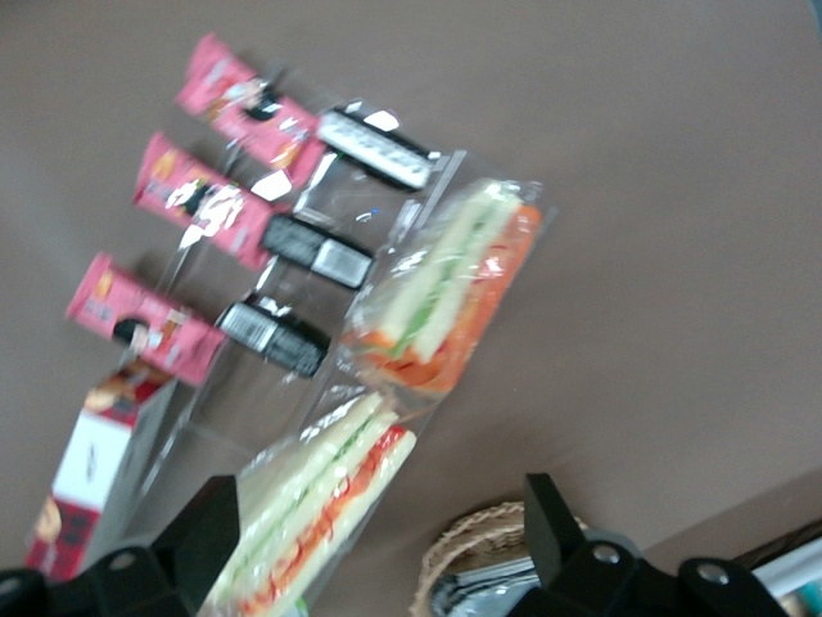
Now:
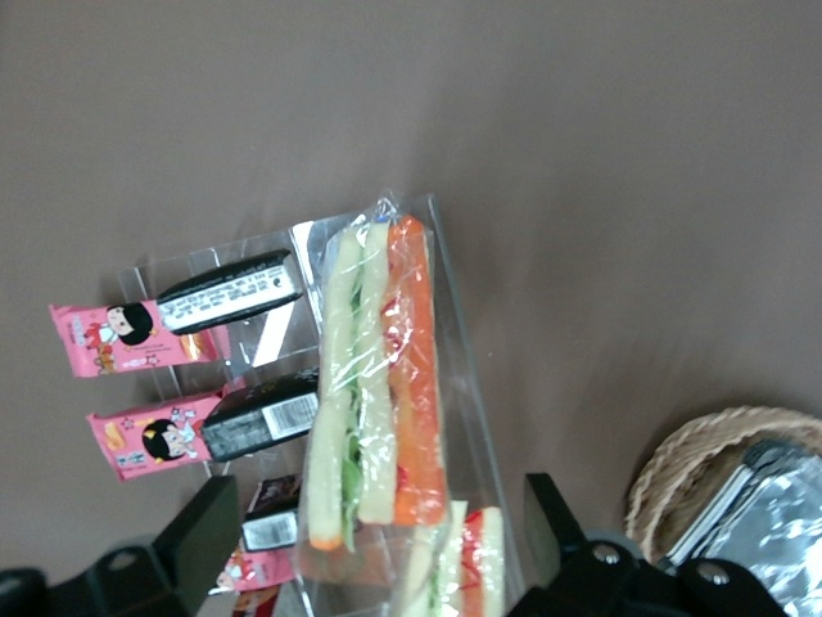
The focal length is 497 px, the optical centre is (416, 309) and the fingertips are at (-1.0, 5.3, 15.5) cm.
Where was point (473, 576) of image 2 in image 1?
[371, 464]
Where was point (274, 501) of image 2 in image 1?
[263, 309]
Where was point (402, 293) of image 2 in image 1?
[508, 247]
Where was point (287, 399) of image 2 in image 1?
[349, 250]
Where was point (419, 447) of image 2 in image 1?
[462, 341]
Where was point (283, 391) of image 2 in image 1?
[351, 242]
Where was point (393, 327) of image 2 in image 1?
[491, 260]
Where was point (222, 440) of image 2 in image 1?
[278, 238]
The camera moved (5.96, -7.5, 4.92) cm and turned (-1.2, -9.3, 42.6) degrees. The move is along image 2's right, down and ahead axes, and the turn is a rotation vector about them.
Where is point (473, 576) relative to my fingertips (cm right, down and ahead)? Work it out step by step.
Same point in image 1: (371, 464)
Lens distortion: small
Without the rotation = (371, 464) rotated by (1.2, 9.3, -42.6) degrees = (559, 417)
Parallax in y = 417 − 576 = -159 px
Pixels from centre = 417 − 309 = 108 px
Depth = (focal length × move down − pixels from centre × move ahead) ÷ parallax = (497 × (-7.5) − 108 × 4.92) ÷ (-159) = (-3727.5 − 531.36) ÷ (-159) = -4258.86 ÷ (-159) = 26.8 cm
Right of the camera ≈ 3.1 cm
Down from the camera ≈ 14.6 cm
Offset = (right, down, depth) − fingertips = (3.1, 14.6, 26.8) − (-1.0, 5.3, 15.5) = (4.1, 9.3, 11.3) cm
Between the fingers? no
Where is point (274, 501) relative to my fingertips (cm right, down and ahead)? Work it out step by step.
Same point in image 1: (263, 309)
Lens distortion: small
Without the rotation = (263, 309) rotated by (1.2, 9.3, -42.6) degrees = (376, 372)
Parallax in y = 372 − 501 = -129 px
Pixels from centre = 372 − 309 = 63 px
Depth = (focal length × move down − pixels from centre × move ahead) ÷ parallax = (497 × (-7.5) − 63 × 4.92) ÷ (-129) = (-3727.5 − 309.96) ÷ (-129) = -4037.46 ÷ (-129) = 31.3 cm
Right of the camera ≈ -9.0 cm
Down from the camera ≈ 12.3 cm
Offset = (right, down, depth) − fingertips = (-9.0, 12.3, 31.3) − (-1.0, 5.3, 15.5) = (-8.0, 7.0, 15.8) cm
Between the fingers? no
